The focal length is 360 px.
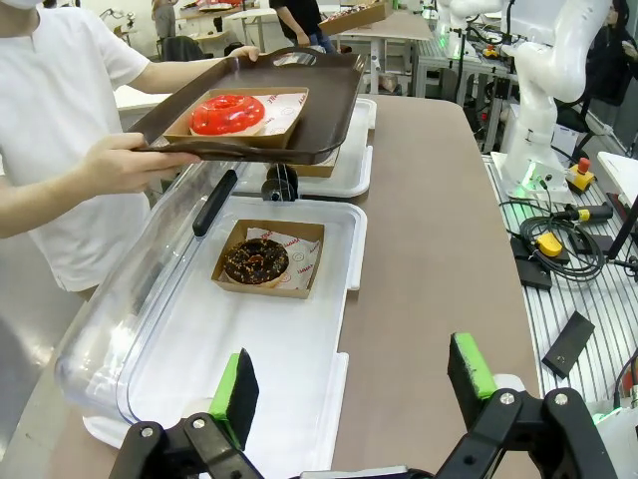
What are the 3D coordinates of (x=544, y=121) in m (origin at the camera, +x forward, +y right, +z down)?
(0.762, 0.581, -0.315)

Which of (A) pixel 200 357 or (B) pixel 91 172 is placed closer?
(B) pixel 91 172

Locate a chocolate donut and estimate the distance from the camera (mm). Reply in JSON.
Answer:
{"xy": [257, 260], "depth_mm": 513}

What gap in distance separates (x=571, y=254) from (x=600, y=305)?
0.155 meters

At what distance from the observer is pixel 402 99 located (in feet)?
3.282

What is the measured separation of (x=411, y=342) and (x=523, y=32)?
2.337 m

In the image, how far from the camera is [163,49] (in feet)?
10.360

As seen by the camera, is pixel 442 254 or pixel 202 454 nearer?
pixel 202 454

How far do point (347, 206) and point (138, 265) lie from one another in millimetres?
367

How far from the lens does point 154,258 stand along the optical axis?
1.064 ft

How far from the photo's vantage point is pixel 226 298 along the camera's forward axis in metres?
0.494

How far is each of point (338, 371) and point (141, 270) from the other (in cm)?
23.5

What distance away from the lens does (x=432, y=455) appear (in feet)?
1.095

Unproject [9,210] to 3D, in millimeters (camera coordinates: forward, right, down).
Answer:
(365, -424, -47)

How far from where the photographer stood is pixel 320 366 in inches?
16.38

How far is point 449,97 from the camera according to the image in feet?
8.858

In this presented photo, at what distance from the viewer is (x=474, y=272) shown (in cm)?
51.7

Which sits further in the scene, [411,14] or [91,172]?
[411,14]
